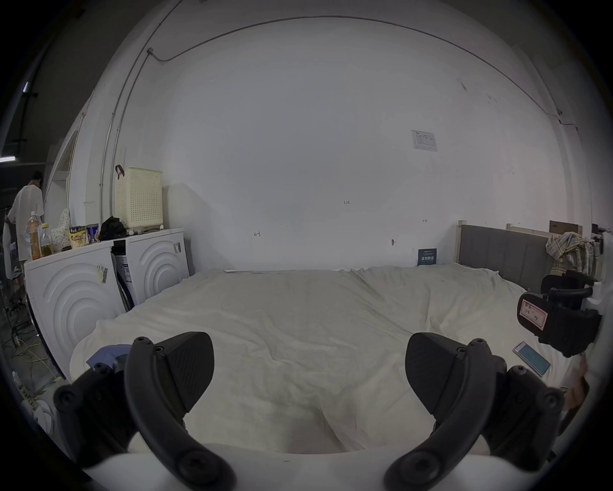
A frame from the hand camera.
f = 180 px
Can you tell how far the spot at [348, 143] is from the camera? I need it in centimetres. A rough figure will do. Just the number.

114

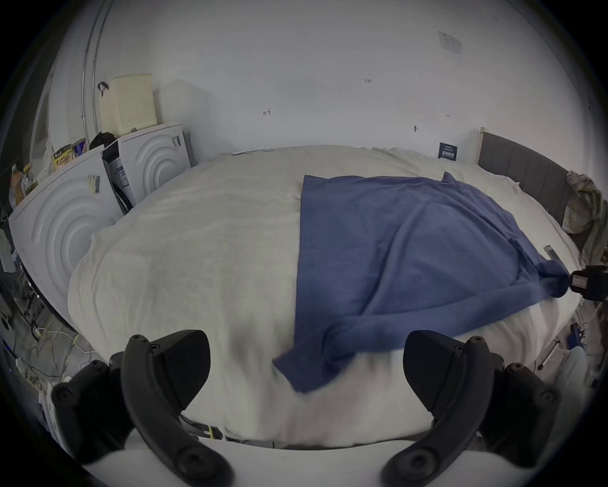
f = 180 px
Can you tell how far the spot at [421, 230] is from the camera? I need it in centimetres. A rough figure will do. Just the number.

27

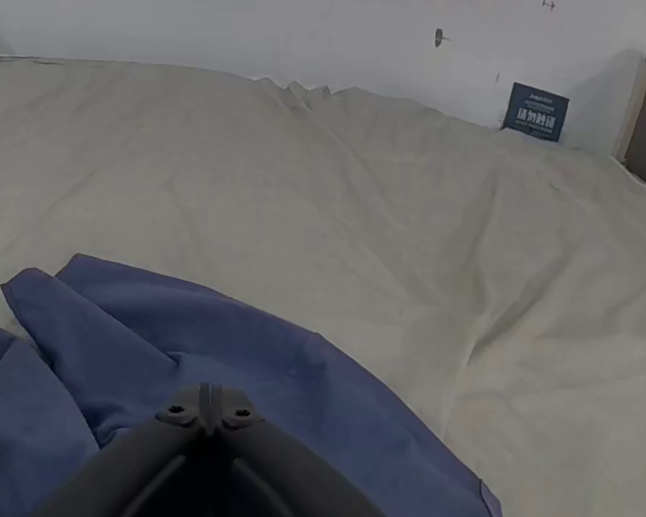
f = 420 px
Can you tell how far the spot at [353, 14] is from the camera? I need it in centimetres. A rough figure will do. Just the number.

88

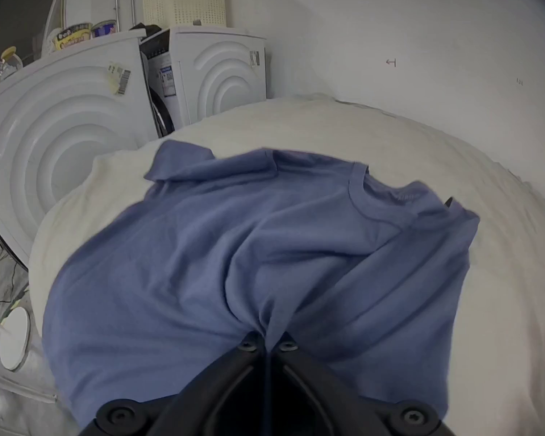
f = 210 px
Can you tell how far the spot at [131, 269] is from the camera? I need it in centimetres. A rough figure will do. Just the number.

15

